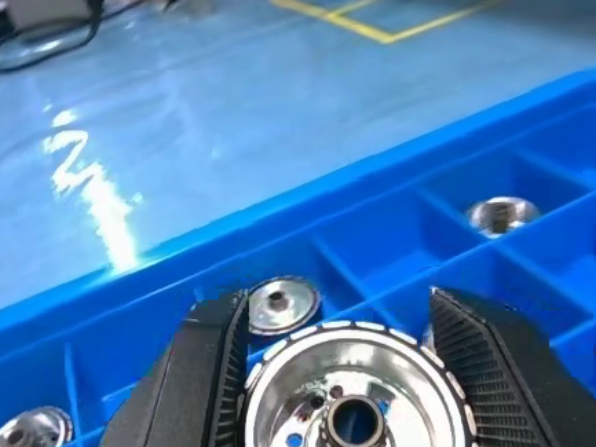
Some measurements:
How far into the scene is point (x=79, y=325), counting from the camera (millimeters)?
about 197mm

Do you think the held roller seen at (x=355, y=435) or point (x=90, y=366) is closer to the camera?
the held roller seen at (x=355, y=435)

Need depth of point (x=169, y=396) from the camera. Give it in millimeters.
about 68mm

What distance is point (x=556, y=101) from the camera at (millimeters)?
about 263mm

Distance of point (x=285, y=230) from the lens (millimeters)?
about 220mm

